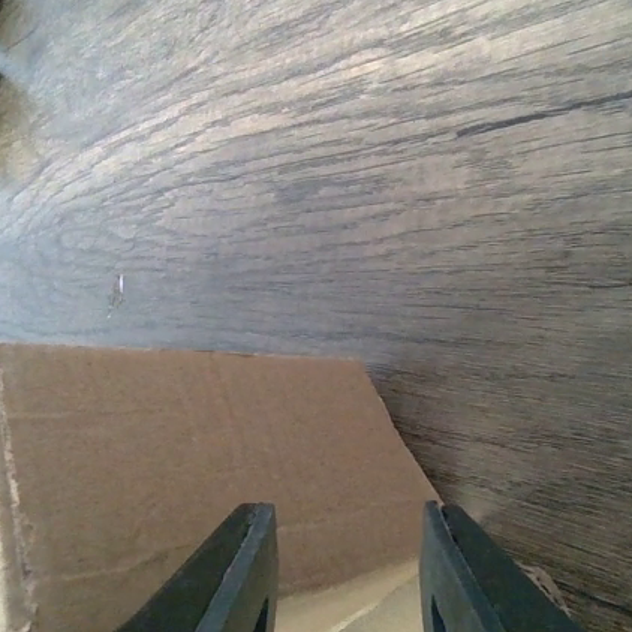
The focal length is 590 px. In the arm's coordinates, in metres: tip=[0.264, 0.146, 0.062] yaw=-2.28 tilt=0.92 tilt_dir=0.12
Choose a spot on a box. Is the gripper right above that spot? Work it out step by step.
Box: pixel (83, 468)
Going straight down, the gripper lands at: (510, 500)
Gap right in the image ≈ -0.028 m
Gap up in the image ≈ 0.011 m
Image right, in the arm's axes = (cos(yaw), sin(yaw)) = (cos(-2.28), sin(-2.28)) = (-0.651, -0.759)
Image up, in the arm's axes = (-sin(yaw), cos(yaw)) = (0.759, -0.651)
Move = gap right × image right + gap up × image up = -0.028 × (-0.651, -0.759) + 0.011 × (0.759, -0.651) = (0.027, 0.014) m
Target = tip + move = (0.264, 0.146) + (0.027, 0.014) = (0.291, 0.160) m
Distance to move = √(0.027² + 0.014²) = 0.030 m
Lined up (within 0.02 m)? 0.030 ≥ 0.02, so no
